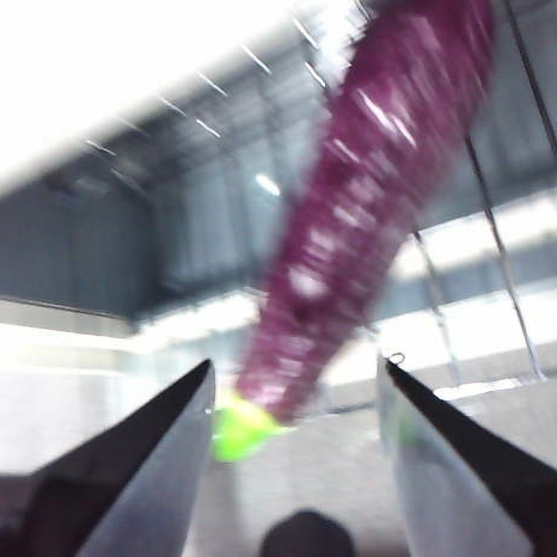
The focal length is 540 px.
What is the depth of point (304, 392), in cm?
17.2
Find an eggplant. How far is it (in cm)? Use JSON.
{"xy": [414, 87], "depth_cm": 13.5}
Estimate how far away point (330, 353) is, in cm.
16.8
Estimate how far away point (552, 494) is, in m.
0.06
